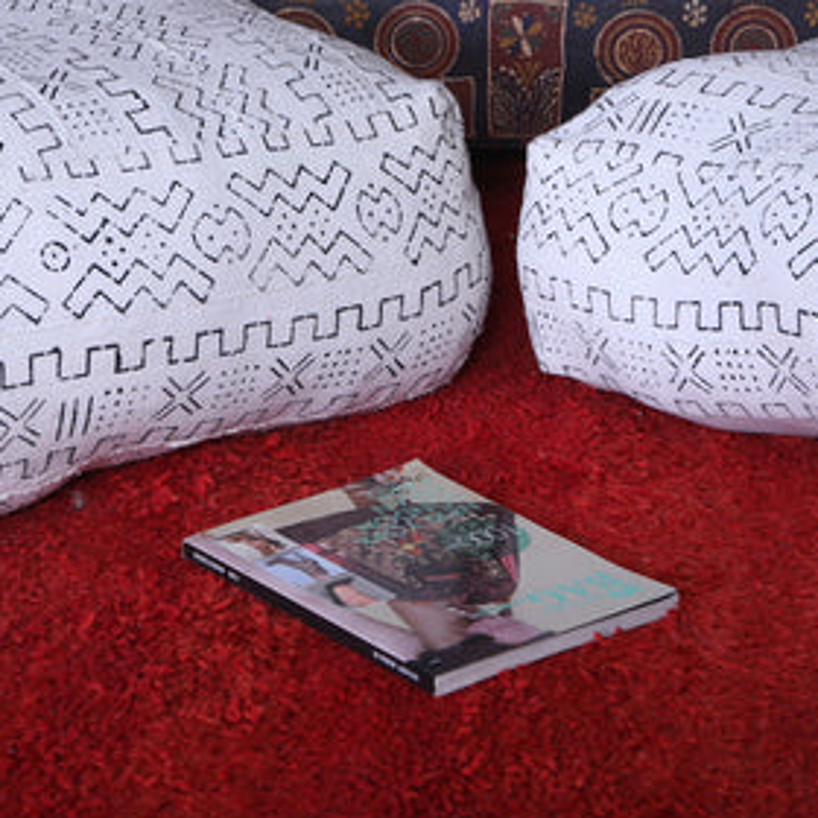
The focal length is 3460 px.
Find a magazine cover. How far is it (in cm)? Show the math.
Pixel: (427, 579)
Endpoints: (188, 539), (661, 614)
Size in pixels = sqrt((661 - 188)**2 + (614 - 539)**2) = 479 px
Real size ~ 28.9 cm
Distance from the camera = focal length * real size / size in pixels = 3460 * 28.9 / 479 = 208.8 cm
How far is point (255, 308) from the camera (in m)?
2.200
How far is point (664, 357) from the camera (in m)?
2.246
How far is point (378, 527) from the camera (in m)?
2.140
